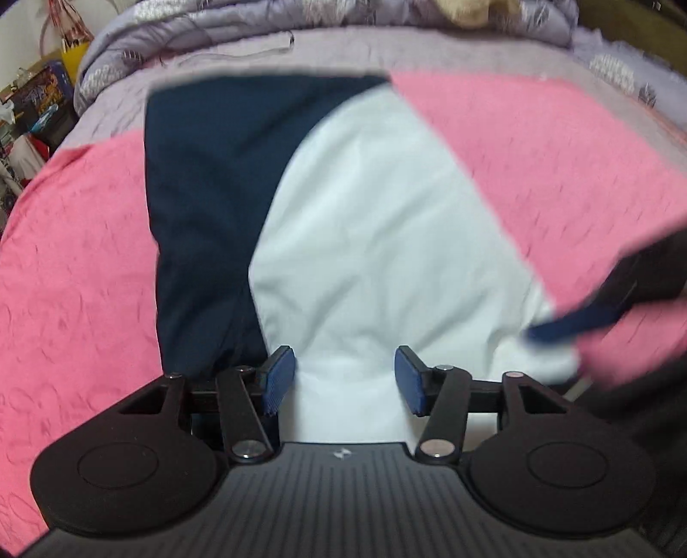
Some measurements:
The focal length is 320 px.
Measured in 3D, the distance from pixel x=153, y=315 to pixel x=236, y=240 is 11.8 cm.
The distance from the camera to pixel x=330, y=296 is 14.2 cm.
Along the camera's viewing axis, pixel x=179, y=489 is 4.3 cm out.
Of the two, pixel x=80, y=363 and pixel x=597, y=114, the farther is pixel x=597, y=114.
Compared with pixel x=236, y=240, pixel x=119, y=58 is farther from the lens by 44.9 cm.
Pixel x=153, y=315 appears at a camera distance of 20.8 cm.
